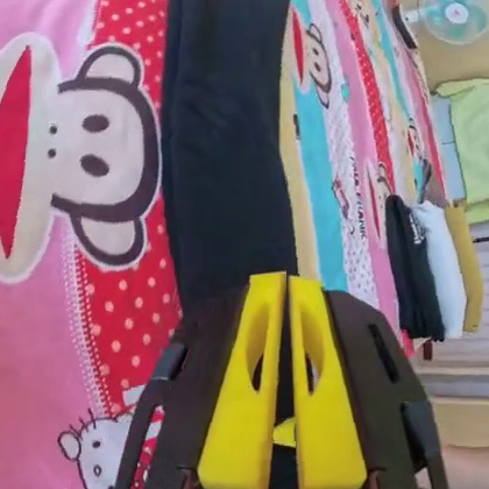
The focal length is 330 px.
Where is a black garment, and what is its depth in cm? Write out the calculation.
Position in the image: (416, 291)
Edge pixels: (395, 196), (424, 337)
Size in pixels = sqrt((424 - 395)^2 + (337 - 196)^2) = 144 px
Actual size: about 28.9 cm
Depth = focal length * actual size / size in pixels = 330 * 28.9 / 144 = 66.2 cm
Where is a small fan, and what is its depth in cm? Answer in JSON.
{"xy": [459, 23], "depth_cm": 88.6}
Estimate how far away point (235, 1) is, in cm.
28.2
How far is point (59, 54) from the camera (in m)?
0.162
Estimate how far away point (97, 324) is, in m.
0.186
